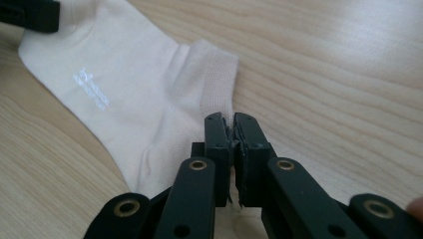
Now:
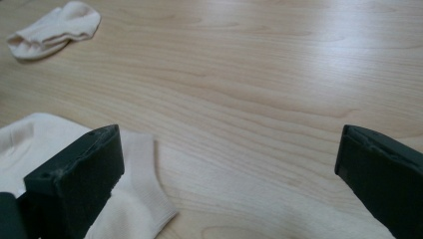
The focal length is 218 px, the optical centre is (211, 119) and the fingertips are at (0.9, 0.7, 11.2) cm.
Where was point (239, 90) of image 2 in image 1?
[294, 39]
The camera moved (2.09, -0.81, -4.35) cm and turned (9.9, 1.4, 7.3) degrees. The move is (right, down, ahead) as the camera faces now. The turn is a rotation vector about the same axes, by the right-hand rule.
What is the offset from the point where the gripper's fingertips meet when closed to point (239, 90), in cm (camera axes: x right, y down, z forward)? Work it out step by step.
Same point in image 1: (294, 39)
Lens distortion: small
Corrected for the turn = (294, 39) rotated by (-9.9, -1.4, -7.3) degrees = (276, 71)
Shift in x = 276 - 239 = 37 px
Pixels from centre = 276 - 211 = 65 px
Depth = (focal length × move right - pixels from centre × move ahead) / shift = (218 × 2.09 - 65 × (-4.35)) / 37 = (455.62 - (-282.75)) / 37 = 738.37 / 37 = 20.0 cm
Right of the camera = (x - centre x) × depth / focal length = (239 - 211) × 20.0 / 218 = 2.6 cm
Down from the camera = (y - centre y) × depth / focal length = (90 - 119) × 20.0 / 218 = -2.7 cm
From the fingertips = (right, down, depth) - fingertips = (2.6, -2.7, 20.0) - (0.9, 0.7, 11.2) = (1.7, -3.4, 8.8) cm
Between the fingers? no
